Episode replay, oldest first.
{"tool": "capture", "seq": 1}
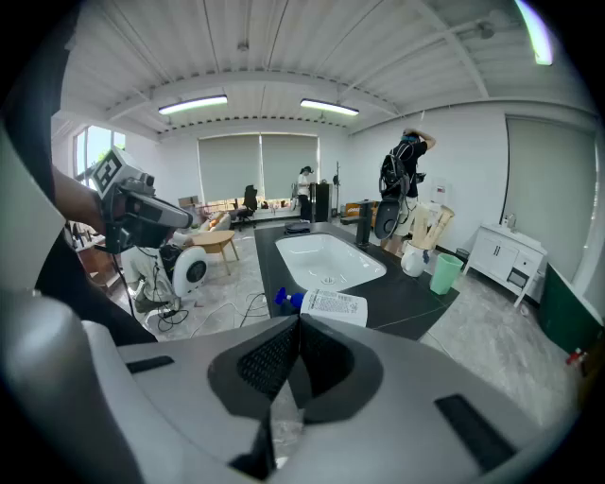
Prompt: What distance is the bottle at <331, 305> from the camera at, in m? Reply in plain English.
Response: Estimated at 0.23 metres.

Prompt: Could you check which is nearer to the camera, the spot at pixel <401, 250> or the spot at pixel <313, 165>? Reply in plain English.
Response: It's the spot at pixel <401, 250>.

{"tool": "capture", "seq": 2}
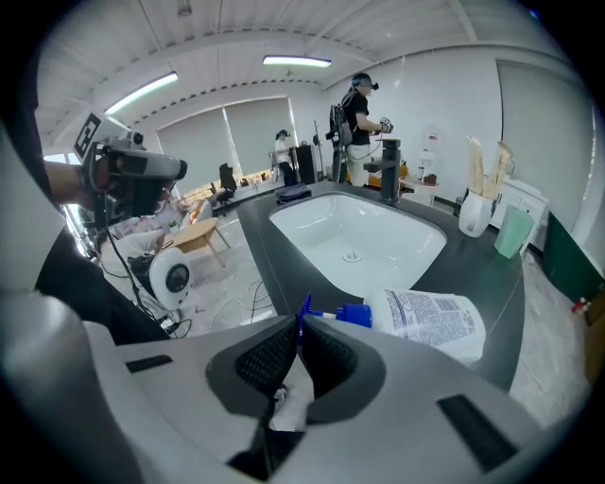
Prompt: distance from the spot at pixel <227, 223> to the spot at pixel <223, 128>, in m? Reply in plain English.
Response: Just about 2.42 metres.

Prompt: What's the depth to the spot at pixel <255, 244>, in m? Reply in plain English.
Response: 0.31 metres from the camera.

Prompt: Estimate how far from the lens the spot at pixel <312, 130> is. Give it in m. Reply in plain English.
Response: Looks like 3.23 metres.

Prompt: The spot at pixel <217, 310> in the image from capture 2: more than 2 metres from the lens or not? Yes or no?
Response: No

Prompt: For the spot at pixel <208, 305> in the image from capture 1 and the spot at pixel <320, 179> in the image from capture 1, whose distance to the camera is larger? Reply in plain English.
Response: The spot at pixel <320, 179> in the image from capture 1 is the more distant one.

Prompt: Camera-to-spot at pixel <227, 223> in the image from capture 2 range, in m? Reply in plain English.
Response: Looks like 2.60 metres.

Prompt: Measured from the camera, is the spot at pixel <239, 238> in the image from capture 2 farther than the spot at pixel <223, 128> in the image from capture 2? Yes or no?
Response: No

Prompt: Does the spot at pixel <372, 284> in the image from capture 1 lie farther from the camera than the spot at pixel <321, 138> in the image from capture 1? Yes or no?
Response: No

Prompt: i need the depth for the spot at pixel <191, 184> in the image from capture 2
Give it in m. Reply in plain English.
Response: Maybe 2.89 metres.

